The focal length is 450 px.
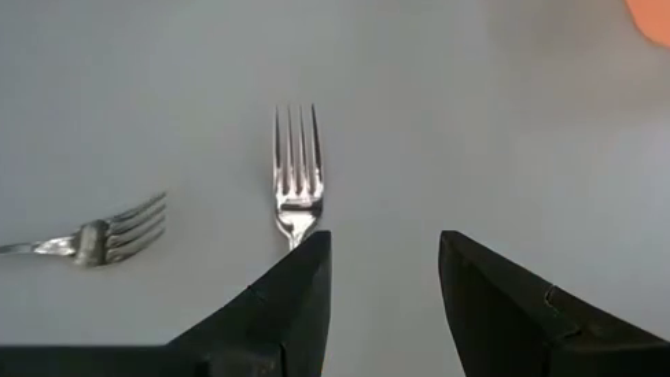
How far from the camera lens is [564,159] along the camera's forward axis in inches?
8.89

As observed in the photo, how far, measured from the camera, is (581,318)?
66 millimetres

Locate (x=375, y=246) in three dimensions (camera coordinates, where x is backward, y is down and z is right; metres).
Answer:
(-0.211, 0.027, 0.019)

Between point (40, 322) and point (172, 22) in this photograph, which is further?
point (172, 22)

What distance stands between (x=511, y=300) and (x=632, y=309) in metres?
0.163

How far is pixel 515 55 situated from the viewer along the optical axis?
255 mm

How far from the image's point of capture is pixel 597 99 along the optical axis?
0.241m

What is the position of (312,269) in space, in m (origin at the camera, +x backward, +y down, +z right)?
(-0.083, 0.015, -0.004)

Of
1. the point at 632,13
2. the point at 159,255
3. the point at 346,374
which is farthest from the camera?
the point at 632,13

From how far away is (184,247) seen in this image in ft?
0.708

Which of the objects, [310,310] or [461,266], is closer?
[310,310]

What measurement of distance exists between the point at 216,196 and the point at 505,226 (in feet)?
0.471

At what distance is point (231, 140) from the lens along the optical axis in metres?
0.239

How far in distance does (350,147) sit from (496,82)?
93mm

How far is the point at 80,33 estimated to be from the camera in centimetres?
27.7

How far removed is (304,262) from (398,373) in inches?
4.90

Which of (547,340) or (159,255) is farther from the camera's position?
(159,255)

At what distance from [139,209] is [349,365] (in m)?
0.127

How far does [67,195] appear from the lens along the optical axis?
0.230 m

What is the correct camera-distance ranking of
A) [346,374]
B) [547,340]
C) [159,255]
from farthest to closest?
[159,255], [346,374], [547,340]

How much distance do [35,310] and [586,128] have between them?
11.30 inches

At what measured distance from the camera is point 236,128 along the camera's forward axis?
24.2 cm

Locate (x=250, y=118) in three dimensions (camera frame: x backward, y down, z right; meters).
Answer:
(-0.244, -0.038, -0.046)
